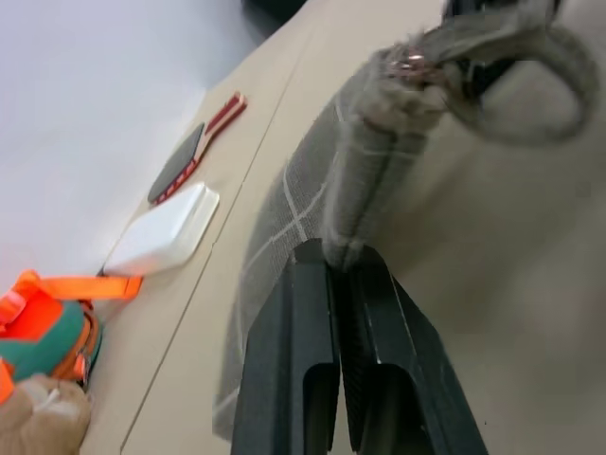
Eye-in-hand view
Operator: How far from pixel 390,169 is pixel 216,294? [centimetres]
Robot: 23.5
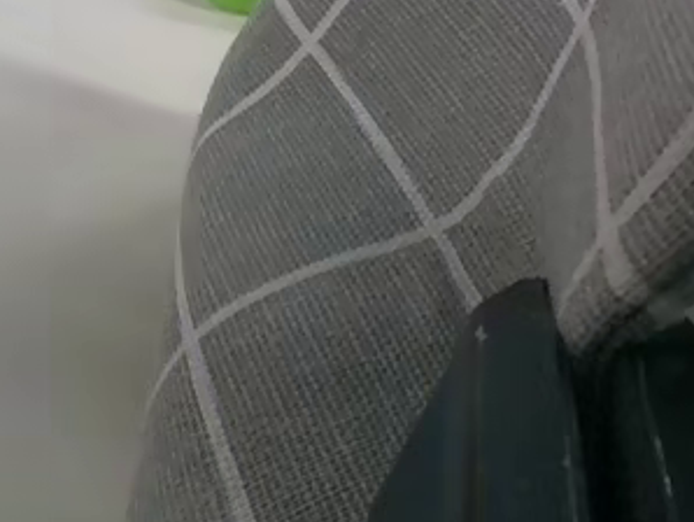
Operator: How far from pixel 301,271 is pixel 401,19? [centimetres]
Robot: 3.8
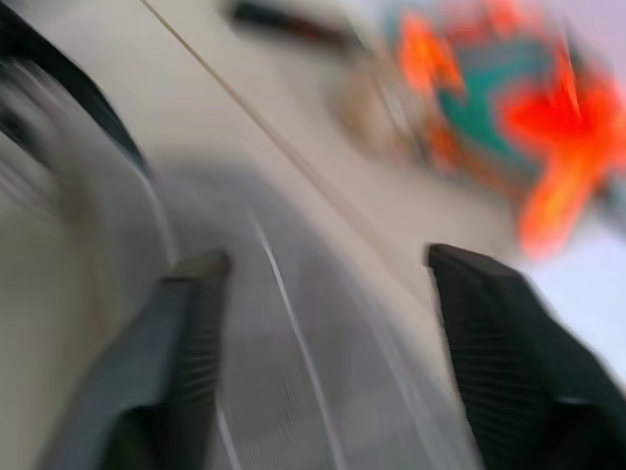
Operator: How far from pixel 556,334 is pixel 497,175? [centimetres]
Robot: 35.3
